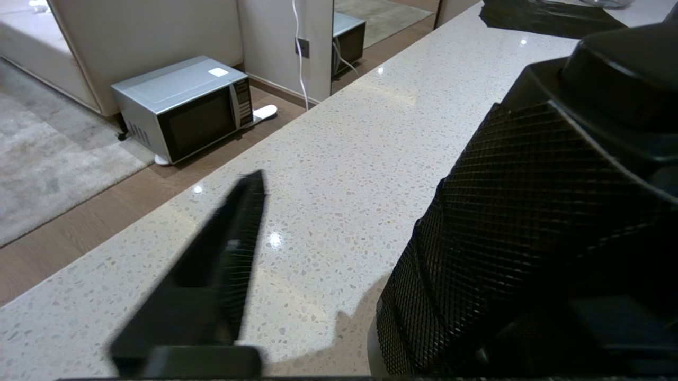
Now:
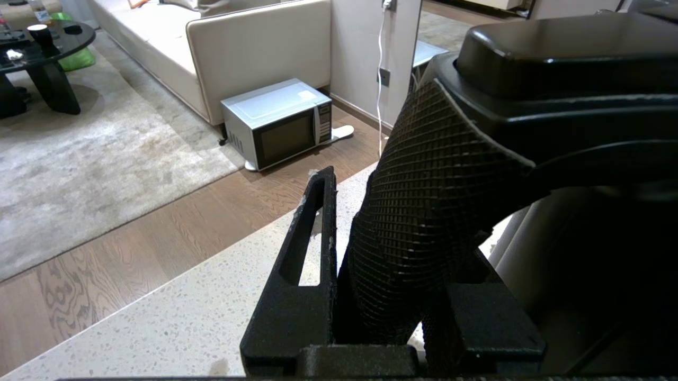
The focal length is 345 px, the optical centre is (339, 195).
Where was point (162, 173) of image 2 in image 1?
[44, 181]
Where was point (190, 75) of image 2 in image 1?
[64, 54]
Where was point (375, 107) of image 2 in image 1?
[298, 81]
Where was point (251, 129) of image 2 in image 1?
[155, 114]
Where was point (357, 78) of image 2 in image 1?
[273, 52]
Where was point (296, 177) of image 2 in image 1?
[219, 166]
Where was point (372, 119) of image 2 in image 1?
[296, 96]
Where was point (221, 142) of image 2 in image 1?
[121, 136]
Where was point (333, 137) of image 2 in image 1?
[256, 119]
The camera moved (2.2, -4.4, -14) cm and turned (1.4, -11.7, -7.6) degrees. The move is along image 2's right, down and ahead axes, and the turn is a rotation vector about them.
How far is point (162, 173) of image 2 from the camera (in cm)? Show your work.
Match in image 1: (44, 181)
Lens distortion: small
With the camera's turn undone = (44, 181) rotated by (-1.4, 11.7, 7.6) degrees = (152, 161)
Shift in y = 161 - 173 = -12 px
Pixels from centre = 161 - 195 = -34 px
Depth = (focal length · move down - pixels from centre · move ahead) / shift = (345 · (-4.4) - (-34) · (-14)) / (-12) = (-1518 - 476) / (-12) = -1994 / (-12) = 166.2 cm
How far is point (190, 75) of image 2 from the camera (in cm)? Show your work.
Match in image 1: (64, 54)
Lens distortion: small
With the camera's turn undone = (64, 54) rotated by (-1.4, 11.7, 7.6) degrees = (183, 53)
Shift in y = 53 - 75 = -22 px
Pixels from centre = 53 - 195 = -142 px
Depth = (focal length · move down - pixels from centre · move ahead) / shift = (345 · (-4.4) - (-142) · (-14)) / (-22) = (-1518 - 1988) / (-22) = -3506 / (-22) = 159.4 cm
